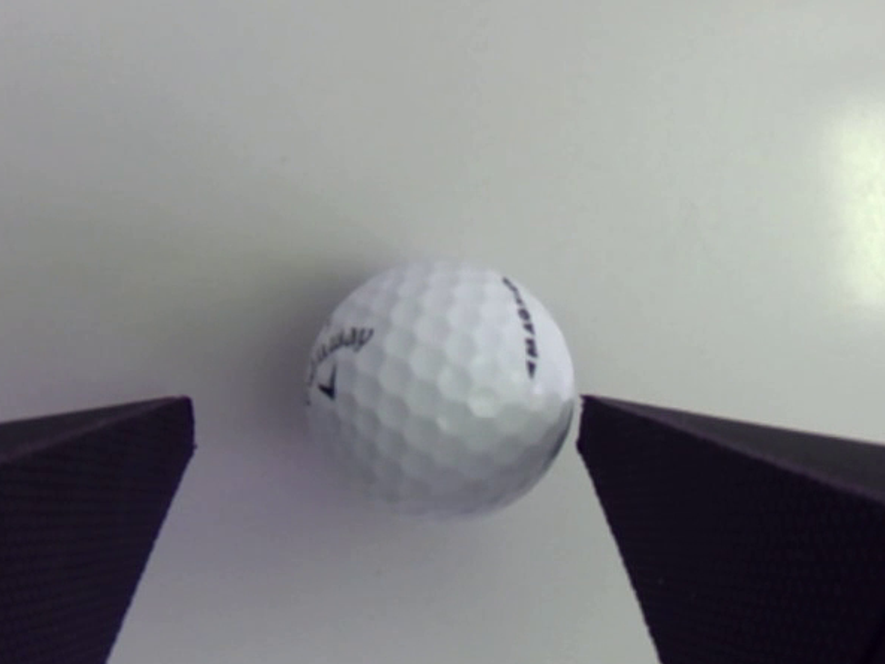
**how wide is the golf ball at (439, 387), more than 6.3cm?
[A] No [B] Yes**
[A] No

